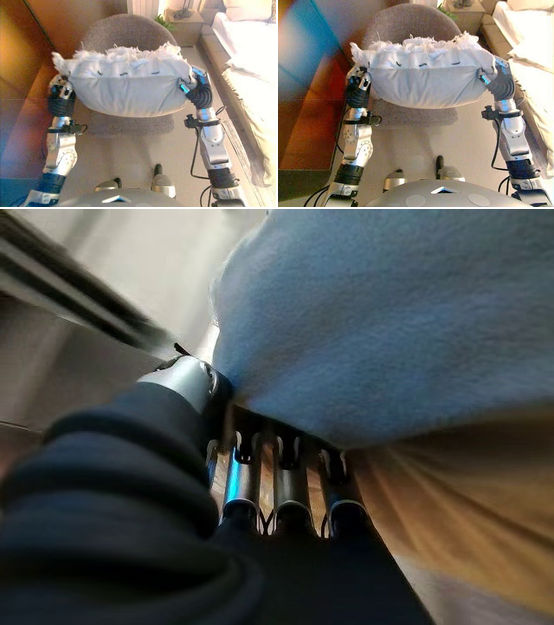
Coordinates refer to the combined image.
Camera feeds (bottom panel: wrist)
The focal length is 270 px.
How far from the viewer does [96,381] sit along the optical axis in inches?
20.98

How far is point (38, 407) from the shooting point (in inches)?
19.05

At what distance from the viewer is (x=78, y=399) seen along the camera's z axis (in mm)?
522

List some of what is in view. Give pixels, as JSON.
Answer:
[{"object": "cushion", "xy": [390, 322]}]

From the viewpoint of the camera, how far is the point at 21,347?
1.482 ft

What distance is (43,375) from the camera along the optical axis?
1.568 ft

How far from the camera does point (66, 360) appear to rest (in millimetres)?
493
